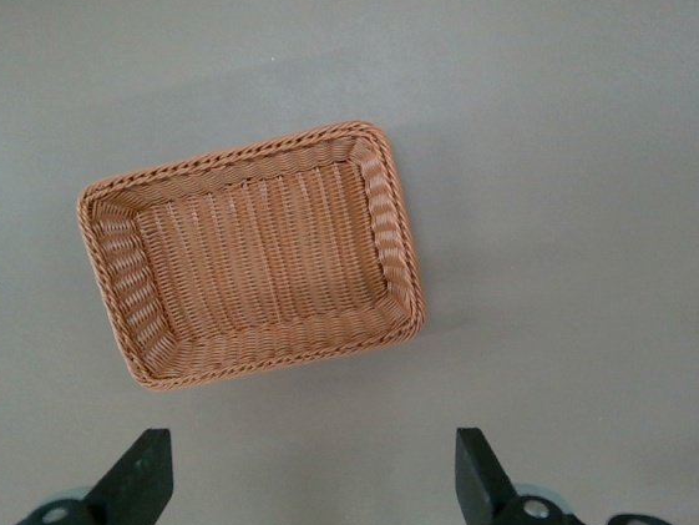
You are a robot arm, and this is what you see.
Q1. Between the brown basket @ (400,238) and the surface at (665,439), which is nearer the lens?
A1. brown basket @ (400,238)

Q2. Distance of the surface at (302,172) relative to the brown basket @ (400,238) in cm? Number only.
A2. 14.1

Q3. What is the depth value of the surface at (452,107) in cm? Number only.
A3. 54.9

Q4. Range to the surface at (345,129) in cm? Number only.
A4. 49.9

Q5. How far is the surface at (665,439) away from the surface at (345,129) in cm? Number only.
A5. 56.5

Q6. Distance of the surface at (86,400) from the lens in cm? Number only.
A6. 61.7

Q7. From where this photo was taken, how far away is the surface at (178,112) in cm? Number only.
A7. 55.1

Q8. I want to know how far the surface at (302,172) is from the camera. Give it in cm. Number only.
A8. 56.0

